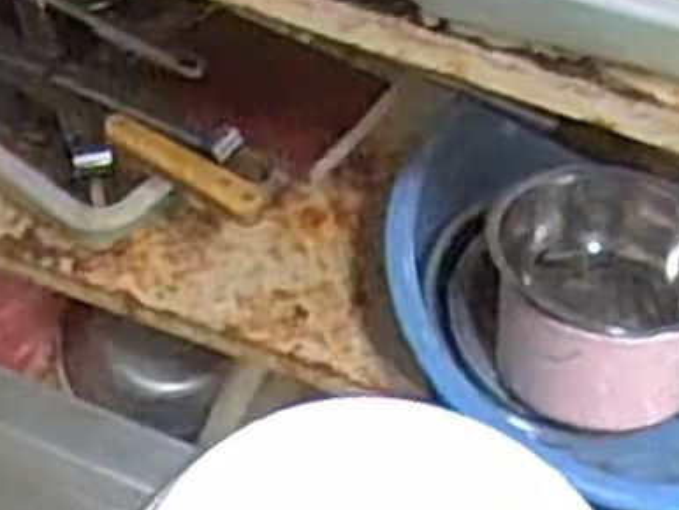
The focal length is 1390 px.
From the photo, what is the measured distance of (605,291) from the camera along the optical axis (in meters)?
0.92

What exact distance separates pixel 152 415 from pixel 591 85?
2.709 ft

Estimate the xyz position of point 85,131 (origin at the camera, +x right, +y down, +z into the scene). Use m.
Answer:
(-0.170, -0.083, 0.919)

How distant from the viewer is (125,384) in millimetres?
1394

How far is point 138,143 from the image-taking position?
34.59 inches

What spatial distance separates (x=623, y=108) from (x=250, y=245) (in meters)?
0.42

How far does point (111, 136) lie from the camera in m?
0.89

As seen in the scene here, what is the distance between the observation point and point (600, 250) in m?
0.92

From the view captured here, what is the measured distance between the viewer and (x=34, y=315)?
4.489ft

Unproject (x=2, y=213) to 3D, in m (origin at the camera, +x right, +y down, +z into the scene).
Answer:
(-0.252, -0.031, 1.021)

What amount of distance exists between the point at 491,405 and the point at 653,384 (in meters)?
0.10

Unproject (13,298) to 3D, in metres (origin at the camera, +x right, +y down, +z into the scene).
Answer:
(-0.323, 0.043, 1.352)

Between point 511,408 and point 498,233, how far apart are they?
124 mm

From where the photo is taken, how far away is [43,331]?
54.23 inches

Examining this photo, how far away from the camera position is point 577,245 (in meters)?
0.92

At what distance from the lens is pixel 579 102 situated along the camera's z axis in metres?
0.67

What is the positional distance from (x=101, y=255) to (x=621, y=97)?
469 mm
